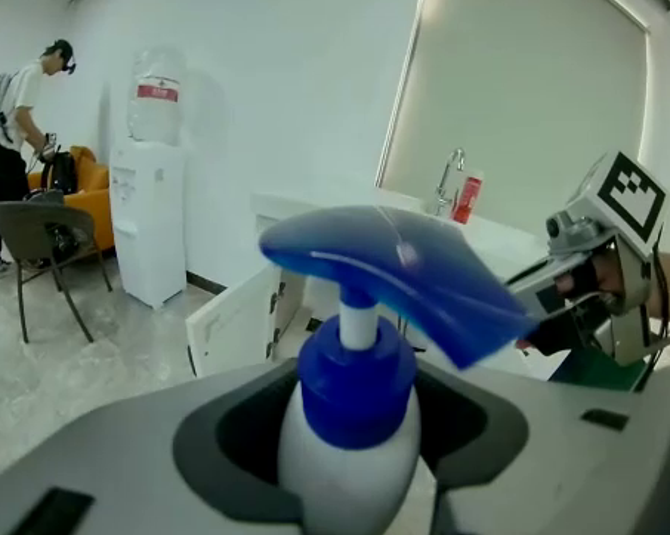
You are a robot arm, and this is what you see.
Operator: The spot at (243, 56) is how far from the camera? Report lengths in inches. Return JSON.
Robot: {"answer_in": 31.0}
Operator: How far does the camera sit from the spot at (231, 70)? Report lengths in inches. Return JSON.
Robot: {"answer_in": 32.2}
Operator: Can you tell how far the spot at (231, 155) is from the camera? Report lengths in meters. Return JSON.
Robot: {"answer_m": 0.983}
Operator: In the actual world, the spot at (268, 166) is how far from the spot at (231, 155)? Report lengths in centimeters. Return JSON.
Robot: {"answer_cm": 21.5}
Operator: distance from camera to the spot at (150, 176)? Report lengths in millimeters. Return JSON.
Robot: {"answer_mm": 848}
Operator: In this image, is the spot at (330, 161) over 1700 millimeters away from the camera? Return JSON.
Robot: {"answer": false}
